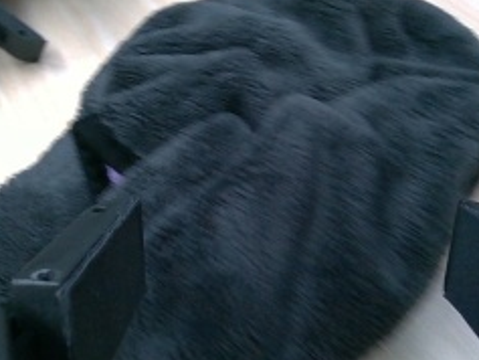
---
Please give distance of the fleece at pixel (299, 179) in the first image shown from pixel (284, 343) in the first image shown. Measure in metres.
0.056

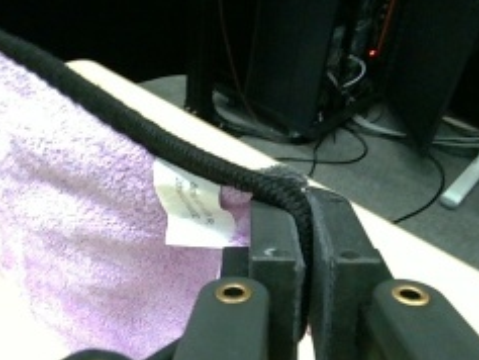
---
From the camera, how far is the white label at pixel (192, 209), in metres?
0.119

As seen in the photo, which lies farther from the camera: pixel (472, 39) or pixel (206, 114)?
pixel (206, 114)

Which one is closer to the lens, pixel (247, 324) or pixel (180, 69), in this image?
pixel (247, 324)

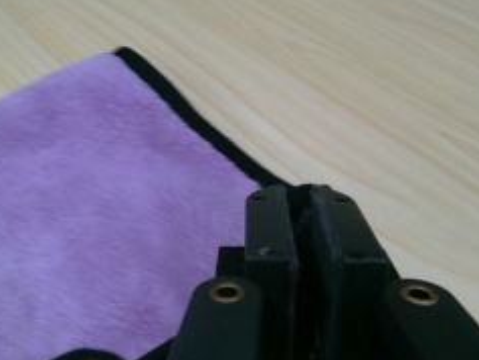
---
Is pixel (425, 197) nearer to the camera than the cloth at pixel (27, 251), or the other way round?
cloth at pixel (27, 251)

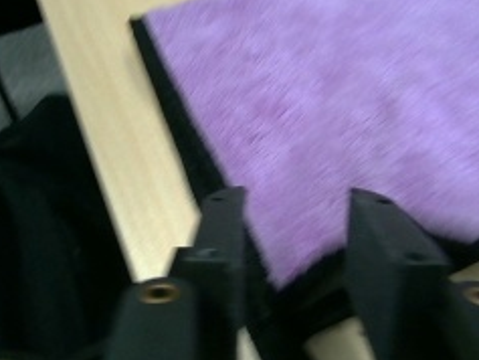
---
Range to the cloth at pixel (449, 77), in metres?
0.182

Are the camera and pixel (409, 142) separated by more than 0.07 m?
Yes

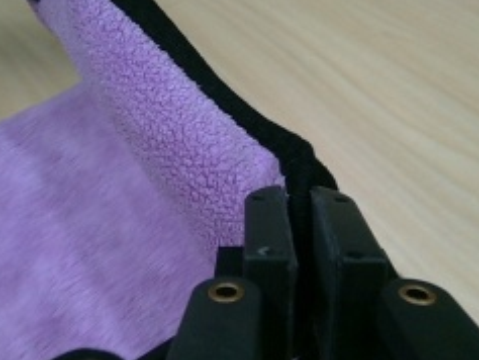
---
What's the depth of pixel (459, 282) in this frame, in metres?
0.174

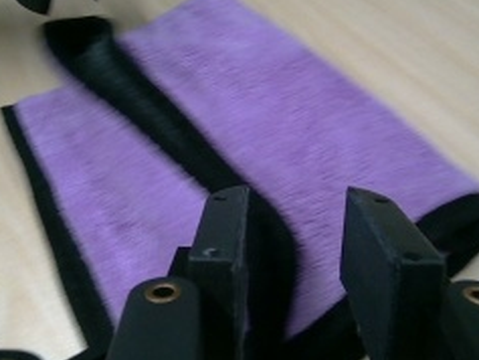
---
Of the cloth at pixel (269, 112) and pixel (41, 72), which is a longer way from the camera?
pixel (41, 72)

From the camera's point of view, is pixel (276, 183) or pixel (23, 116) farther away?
pixel (23, 116)

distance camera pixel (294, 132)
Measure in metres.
0.204

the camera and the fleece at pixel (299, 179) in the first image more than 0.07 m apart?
Yes

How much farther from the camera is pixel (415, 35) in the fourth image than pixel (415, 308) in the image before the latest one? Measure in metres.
0.134

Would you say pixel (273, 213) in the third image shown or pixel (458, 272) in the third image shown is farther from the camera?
pixel (458, 272) in the third image shown

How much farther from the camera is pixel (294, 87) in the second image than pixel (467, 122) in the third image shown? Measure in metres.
1.589

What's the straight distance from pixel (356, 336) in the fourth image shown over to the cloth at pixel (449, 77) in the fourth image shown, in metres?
0.115

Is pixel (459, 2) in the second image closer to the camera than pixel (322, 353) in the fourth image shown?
No

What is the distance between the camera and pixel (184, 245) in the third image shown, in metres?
0.161

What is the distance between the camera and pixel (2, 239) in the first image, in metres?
0.171

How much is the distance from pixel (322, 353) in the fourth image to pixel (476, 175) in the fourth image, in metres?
0.082

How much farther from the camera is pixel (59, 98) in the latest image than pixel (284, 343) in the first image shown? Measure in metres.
0.108

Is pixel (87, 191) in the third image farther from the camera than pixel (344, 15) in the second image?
No

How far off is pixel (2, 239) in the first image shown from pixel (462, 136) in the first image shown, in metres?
0.183

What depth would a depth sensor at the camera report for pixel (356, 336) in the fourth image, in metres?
0.136

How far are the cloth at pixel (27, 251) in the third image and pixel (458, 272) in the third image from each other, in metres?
0.161

